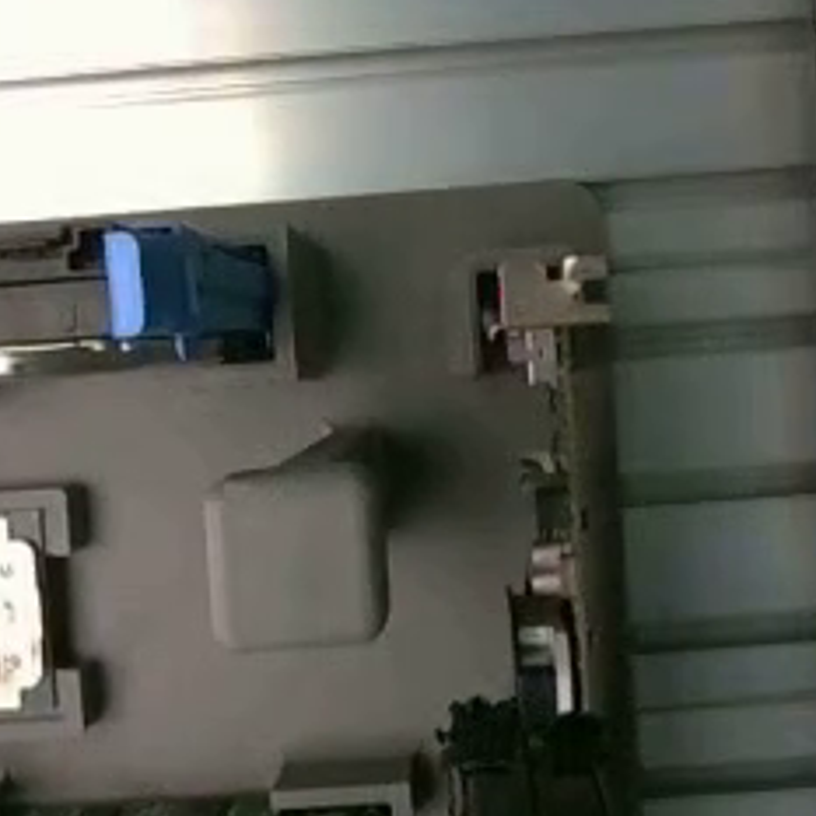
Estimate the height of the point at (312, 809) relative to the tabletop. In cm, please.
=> 2.6 cm
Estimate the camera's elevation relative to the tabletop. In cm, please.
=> 37.1 cm
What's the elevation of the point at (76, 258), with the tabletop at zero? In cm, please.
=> 15.4 cm
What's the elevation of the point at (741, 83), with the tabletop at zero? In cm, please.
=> 0.0 cm
